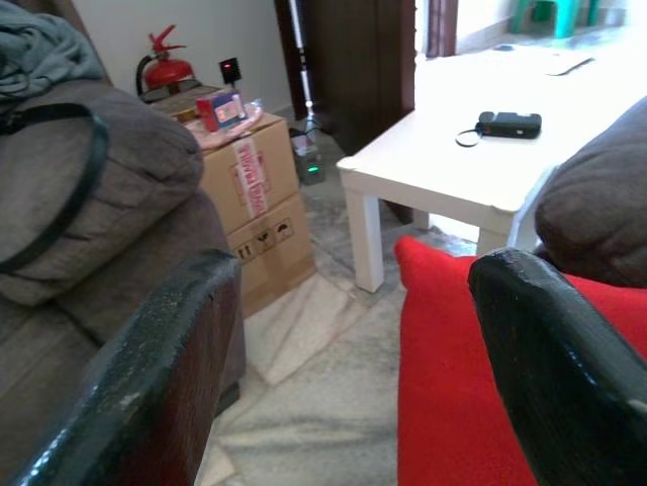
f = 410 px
From this vantage point, how far off is the surface at [175, 306]? [centimeters] Reply in plain English.

That's 6.9 cm.

what depth is the surface at [79, 212] at
[centimeters] Reply in plain English.

Roughly 44.0 cm from the viewpoint.

Under 55 cm from the camera, the surface at [362, 207]?

no

How far apart, point to point, are the surface at [191, 287] and the surface at [568, 358]? [centimeters] Reply in plain English.

~6.4 cm

From where the camera stands, is the surface at [568, 358] or the surface at [130, 272] closer? Reply in plain English.

That would be the surface at [568, 358].

Compute the depth of the surface at [191, 287] in camera coordinates. [centimeters] Reply in plain English.

Roughly 7.6 cm from the viewpoint.

Find the depth of the surface at [383, 24]. [centimeters] Reply in plain English.

That's 95.2 cm.

